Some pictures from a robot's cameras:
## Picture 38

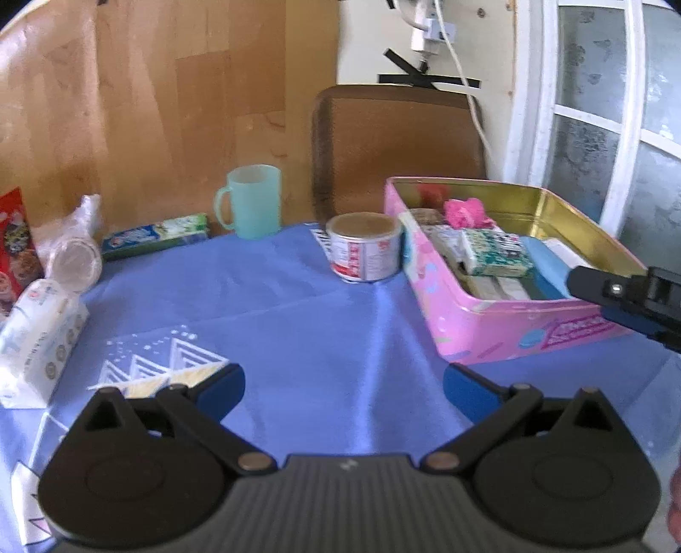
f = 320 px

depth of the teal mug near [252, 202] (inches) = 16.9
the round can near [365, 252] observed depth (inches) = 13.0
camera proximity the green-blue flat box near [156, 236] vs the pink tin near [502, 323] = pink tin
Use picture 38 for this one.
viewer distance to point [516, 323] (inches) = 8.9
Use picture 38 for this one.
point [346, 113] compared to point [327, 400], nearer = point [327, 400]
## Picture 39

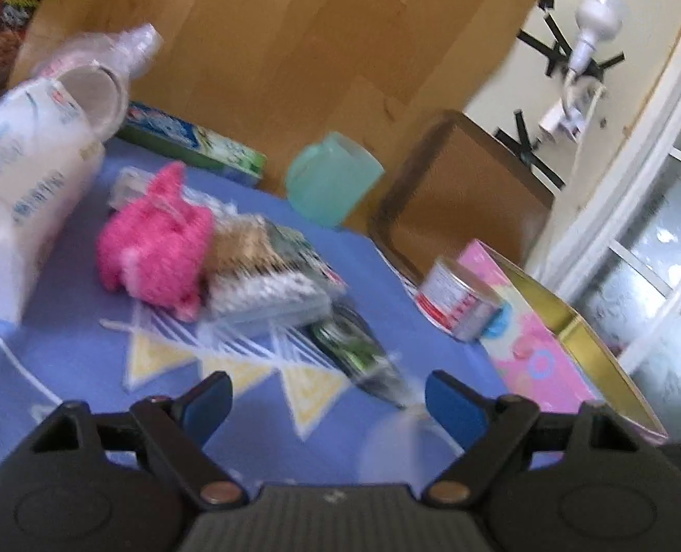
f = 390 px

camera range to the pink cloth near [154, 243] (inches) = 6.3
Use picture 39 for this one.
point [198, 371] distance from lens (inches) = 6.6
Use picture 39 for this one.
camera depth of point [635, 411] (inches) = 16.6
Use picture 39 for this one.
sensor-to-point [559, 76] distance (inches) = 20.8
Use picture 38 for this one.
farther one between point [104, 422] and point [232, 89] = point [232, 89]
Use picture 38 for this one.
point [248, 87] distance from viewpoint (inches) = 16.2
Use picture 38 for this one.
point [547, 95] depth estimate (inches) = 19.2
